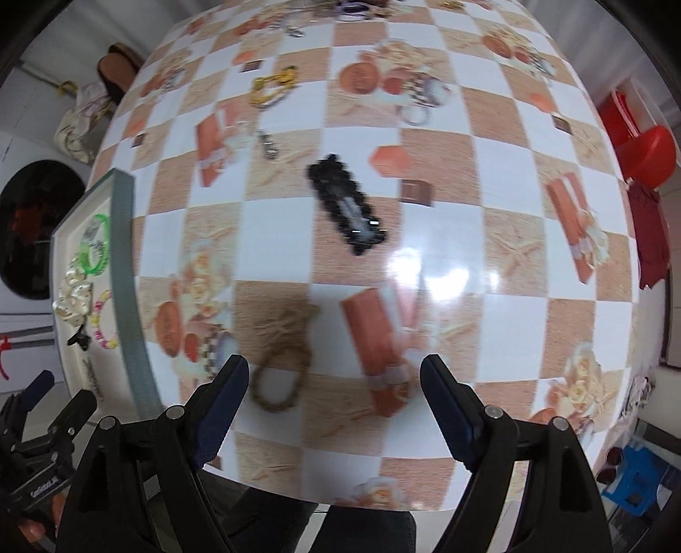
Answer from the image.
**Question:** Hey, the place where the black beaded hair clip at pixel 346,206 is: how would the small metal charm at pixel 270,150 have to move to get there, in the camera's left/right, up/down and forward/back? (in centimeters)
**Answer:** right: 6.3 cm, down: 6.1 cm, back: 2.0 cm

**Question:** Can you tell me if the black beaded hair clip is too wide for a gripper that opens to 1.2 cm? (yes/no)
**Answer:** yes

